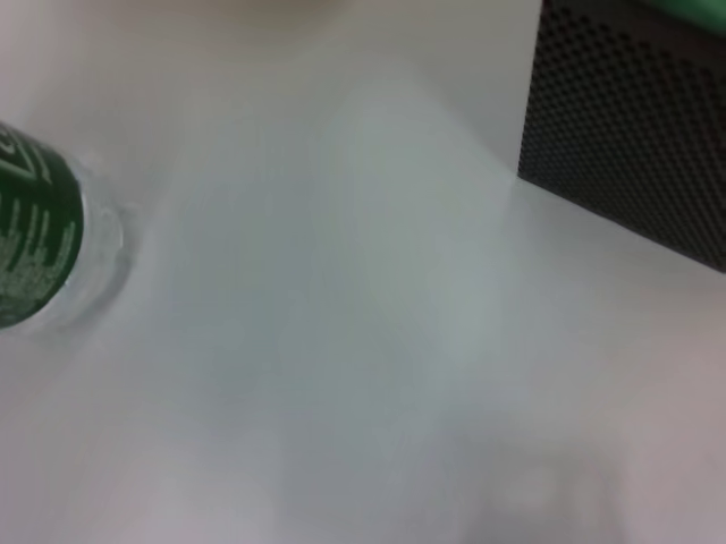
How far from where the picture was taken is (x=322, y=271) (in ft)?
0.686

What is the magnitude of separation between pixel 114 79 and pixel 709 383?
205 millimetres

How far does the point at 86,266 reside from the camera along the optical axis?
20.0 centimetres

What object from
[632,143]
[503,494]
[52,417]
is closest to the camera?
[632,143]

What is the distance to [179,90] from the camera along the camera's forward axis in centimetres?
22.7

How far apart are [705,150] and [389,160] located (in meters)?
0.101

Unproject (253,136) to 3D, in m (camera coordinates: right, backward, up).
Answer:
(-0.037, -0.220, 0.044)

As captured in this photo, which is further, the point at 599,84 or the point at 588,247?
the point at 588,247

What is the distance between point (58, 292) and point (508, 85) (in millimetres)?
144

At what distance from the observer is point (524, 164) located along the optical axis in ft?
0.615

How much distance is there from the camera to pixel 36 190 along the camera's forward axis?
0.581 ft

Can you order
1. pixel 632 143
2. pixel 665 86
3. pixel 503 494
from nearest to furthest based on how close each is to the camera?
pixel 665 86, pixel 632 143, pixel 503 494

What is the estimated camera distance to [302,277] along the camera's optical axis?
21.0cm

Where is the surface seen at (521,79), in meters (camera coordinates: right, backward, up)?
(0.045, -0.207, 0.058)

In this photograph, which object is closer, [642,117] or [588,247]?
[642,117]

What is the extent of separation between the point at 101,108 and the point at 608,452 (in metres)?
0.191

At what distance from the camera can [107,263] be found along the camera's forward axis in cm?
21.0

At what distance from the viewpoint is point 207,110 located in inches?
8.83

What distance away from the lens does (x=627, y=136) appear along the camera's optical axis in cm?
13.8

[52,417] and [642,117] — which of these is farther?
[52,417]

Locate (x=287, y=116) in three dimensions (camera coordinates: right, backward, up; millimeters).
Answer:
(-26, -219, 50)

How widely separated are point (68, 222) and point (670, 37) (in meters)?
0.155

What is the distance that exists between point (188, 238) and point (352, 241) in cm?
5.3
